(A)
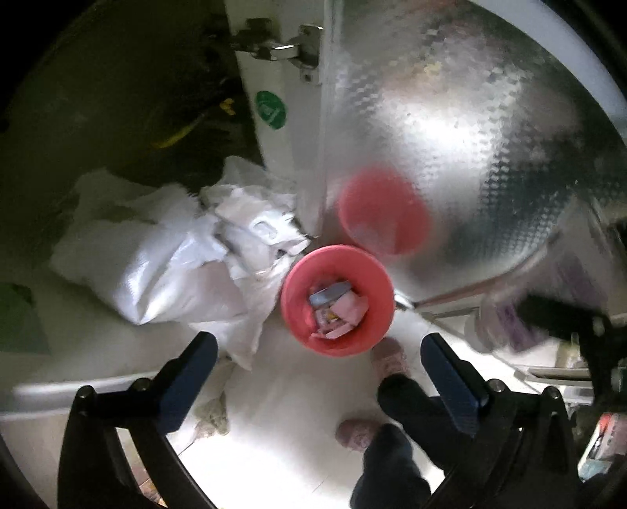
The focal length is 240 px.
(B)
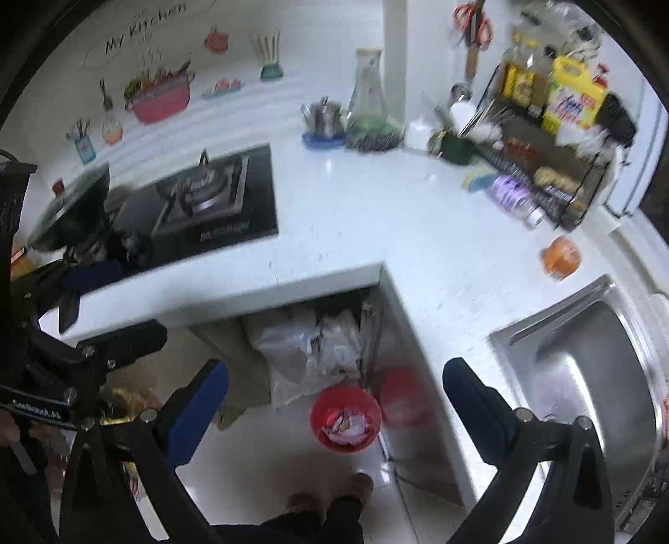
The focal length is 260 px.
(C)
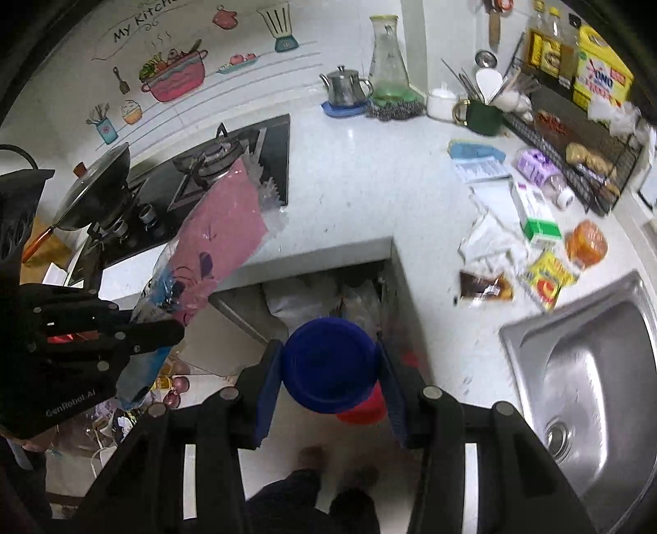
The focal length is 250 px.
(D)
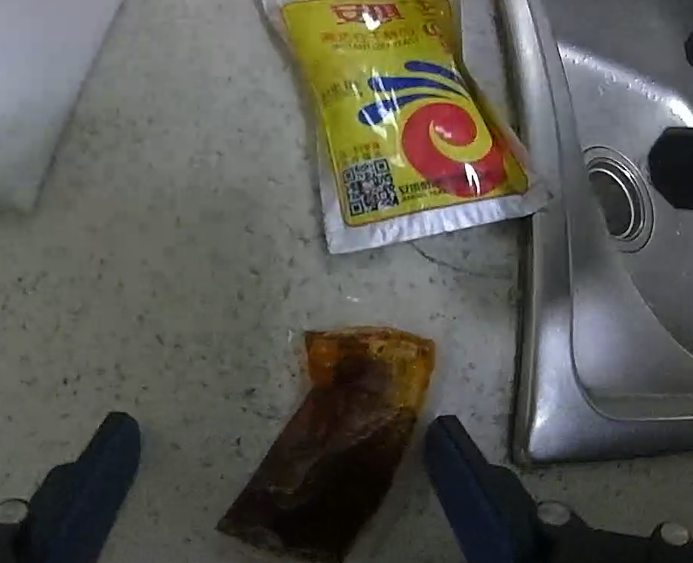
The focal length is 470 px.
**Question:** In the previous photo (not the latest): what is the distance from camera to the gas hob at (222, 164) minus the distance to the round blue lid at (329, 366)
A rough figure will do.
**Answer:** About 31 cm.

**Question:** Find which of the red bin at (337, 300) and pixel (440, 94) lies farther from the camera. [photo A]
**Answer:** I'd go with the red bin at (337, 300).

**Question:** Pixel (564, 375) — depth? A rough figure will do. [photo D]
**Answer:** 12 cm from the camera.

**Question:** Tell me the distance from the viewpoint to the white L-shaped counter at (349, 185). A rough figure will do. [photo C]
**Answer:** 36 cm.

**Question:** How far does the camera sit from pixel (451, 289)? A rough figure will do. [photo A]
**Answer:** It's about 40 cm away.

